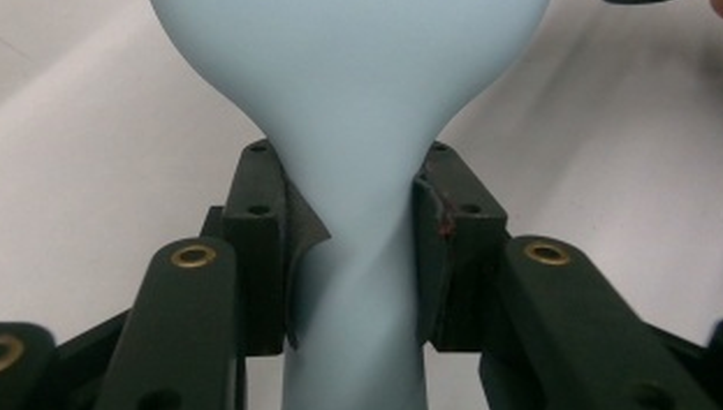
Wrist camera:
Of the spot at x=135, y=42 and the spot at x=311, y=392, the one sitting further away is the spot at x=135, y=42.
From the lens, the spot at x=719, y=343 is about 6.9cm away.
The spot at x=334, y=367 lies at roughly 9.3cm from the camera.
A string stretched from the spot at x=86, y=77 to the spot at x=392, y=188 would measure 15.8cm.
